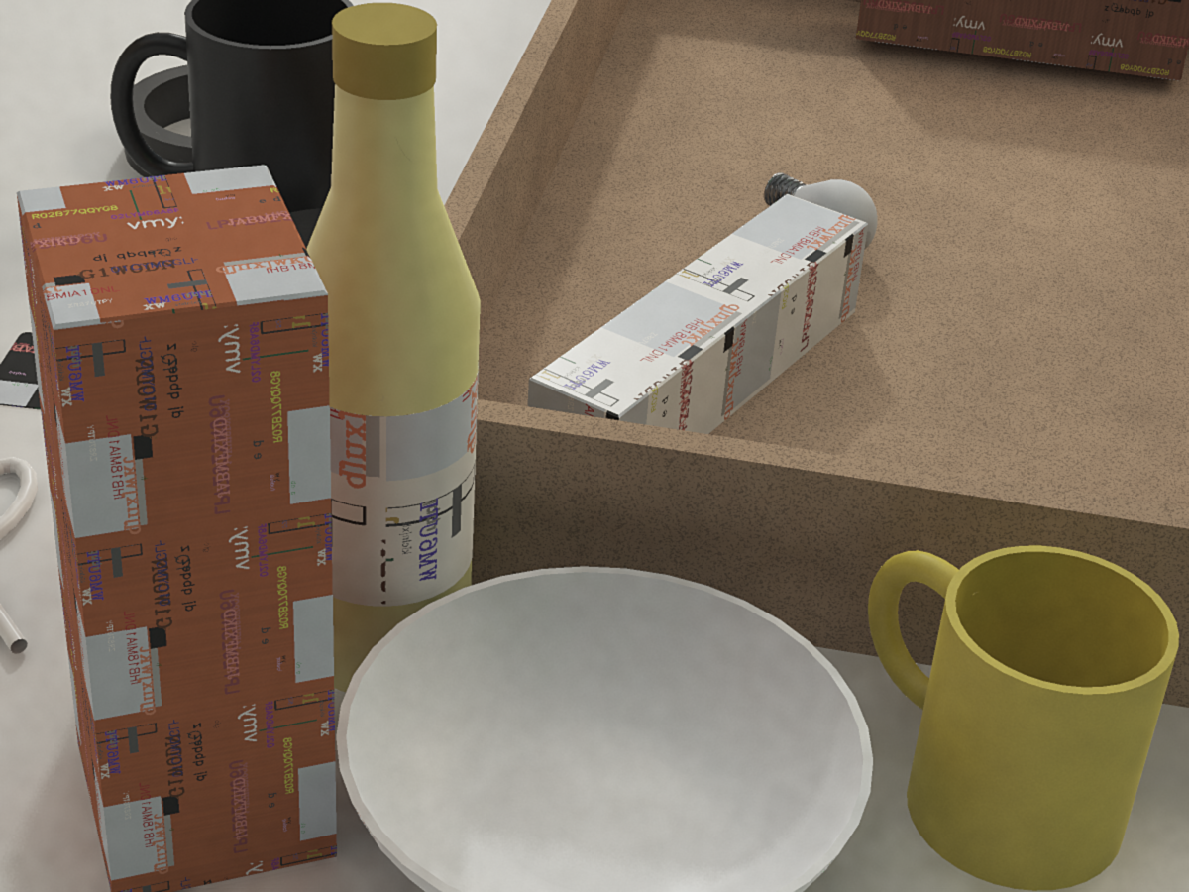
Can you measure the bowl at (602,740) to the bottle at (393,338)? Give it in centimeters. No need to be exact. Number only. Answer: 16
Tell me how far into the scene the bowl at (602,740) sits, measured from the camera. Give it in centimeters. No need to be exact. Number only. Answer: 69
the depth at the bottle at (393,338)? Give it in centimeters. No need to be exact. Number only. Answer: 62
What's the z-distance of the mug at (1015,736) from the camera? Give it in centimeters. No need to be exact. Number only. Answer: 62
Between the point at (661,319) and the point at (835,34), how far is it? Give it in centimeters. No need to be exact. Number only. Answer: 42
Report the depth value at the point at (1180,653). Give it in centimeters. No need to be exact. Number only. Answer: 71
